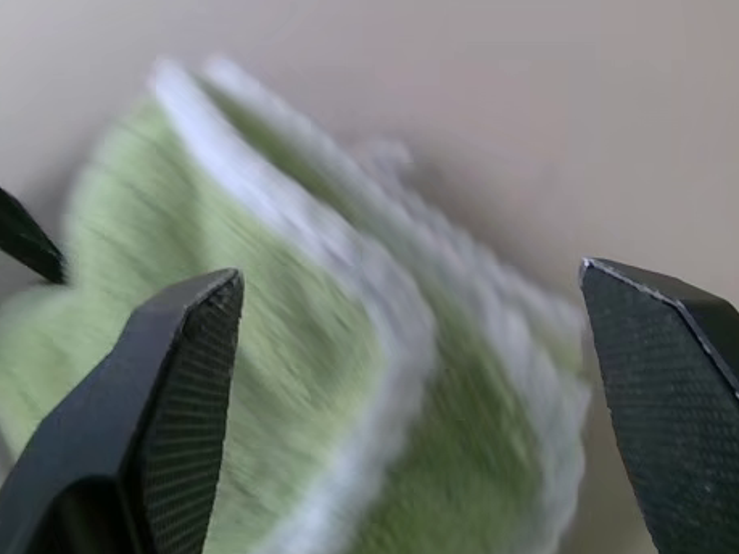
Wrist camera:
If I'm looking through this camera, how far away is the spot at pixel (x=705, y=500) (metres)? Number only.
0.070

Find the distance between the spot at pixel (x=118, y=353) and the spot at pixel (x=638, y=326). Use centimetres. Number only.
6.5

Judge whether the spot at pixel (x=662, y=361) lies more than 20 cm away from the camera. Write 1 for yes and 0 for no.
0

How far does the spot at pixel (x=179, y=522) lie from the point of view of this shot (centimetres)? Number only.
7.1

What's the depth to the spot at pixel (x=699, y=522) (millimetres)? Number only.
71

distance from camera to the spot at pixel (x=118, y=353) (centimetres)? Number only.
7.1

